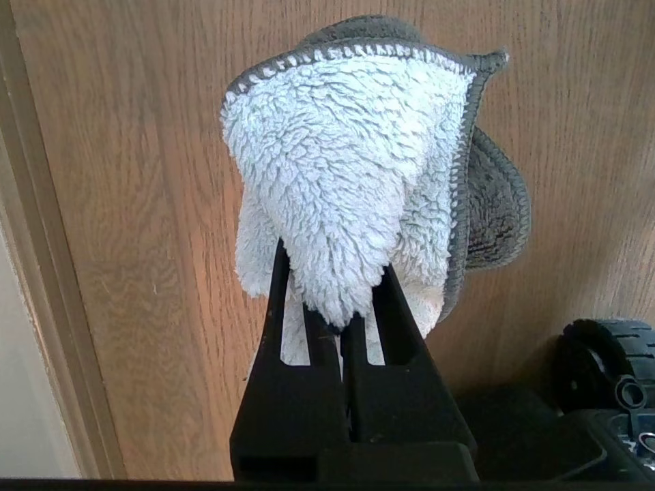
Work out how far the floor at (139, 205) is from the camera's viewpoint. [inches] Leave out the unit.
18
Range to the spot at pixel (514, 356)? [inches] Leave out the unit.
22
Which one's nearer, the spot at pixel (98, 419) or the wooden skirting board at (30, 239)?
wooden skirting board at (30, 239)
